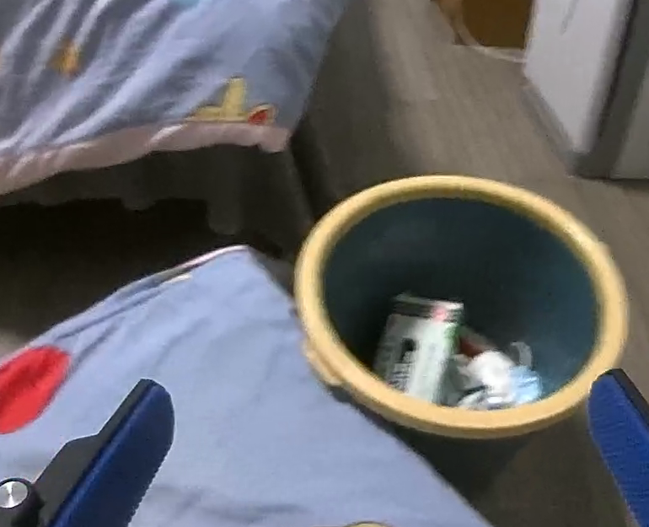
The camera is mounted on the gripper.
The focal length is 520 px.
- Distance from camera to the point at [274, 202]: does it exceed 100 centimeters? (Y/N)
- N
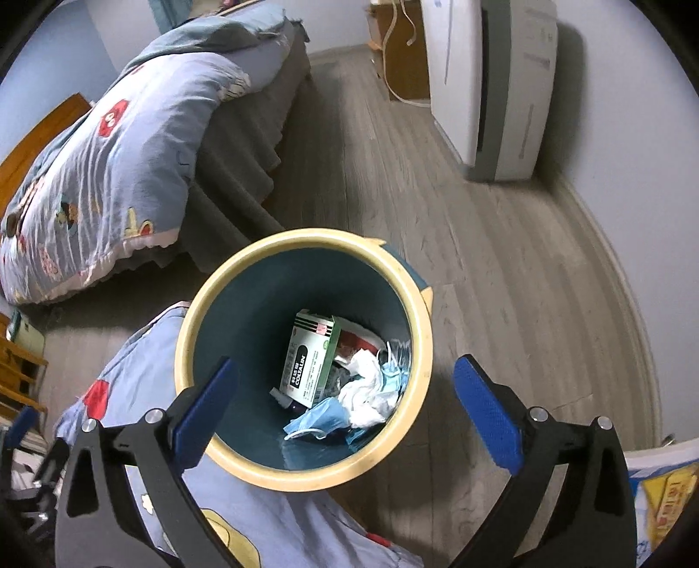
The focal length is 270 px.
- Distance from camera to the point at [251, 337]: does it exceed 45 centimeters? (Y/N)
- N
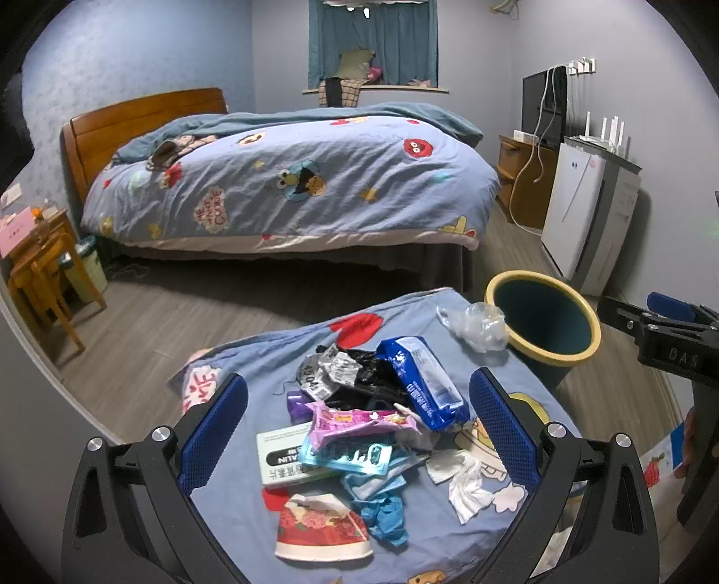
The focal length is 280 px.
- Distance from camera to the point at [288, 117]: does it exceed 200 centimeters? (Y/N)
- N
